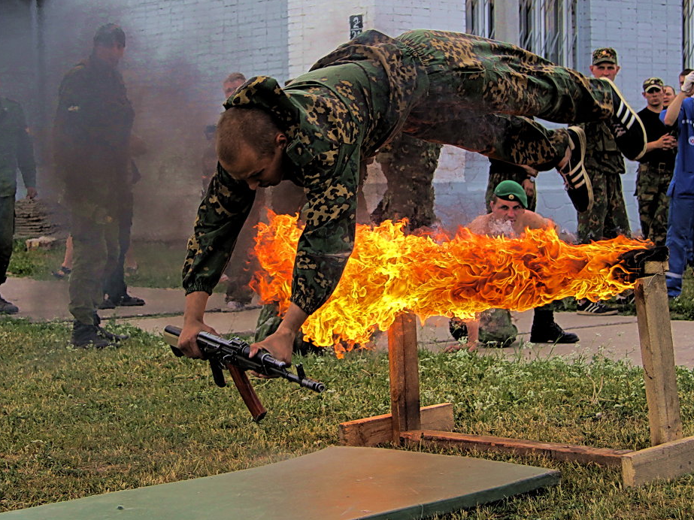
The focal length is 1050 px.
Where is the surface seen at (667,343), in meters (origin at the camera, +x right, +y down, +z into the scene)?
(1.43, 0.37, 4.72)

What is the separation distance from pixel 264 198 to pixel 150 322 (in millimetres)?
2499

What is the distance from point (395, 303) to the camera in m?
4.91

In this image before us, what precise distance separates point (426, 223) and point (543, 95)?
2269 mm

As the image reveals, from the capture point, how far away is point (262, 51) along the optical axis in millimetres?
10442

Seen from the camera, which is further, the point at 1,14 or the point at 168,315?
the point at 168,315

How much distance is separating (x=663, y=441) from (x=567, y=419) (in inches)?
45.9

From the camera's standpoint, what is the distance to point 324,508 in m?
4.10

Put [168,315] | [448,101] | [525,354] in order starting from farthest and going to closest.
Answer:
[168,315] > [525,354] > [448,101]

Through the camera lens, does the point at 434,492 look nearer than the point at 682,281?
Yes

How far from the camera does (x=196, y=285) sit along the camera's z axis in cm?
440

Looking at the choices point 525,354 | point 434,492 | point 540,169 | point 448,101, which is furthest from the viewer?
point 525,354

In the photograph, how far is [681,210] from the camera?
34.8 feet

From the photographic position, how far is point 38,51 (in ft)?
21.3

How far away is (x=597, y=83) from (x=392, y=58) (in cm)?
156

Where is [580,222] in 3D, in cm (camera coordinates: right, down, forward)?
(211, -34, 950)

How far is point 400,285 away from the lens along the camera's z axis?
15.9 feet

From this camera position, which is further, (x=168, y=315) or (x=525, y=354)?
(x=168, y=315)

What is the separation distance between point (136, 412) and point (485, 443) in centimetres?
222

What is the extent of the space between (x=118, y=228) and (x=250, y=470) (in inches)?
128

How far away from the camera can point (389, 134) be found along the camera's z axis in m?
4.74

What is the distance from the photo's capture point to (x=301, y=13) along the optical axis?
12025 millimetres

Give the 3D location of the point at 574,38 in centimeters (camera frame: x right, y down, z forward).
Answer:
(325, -316, 1508)
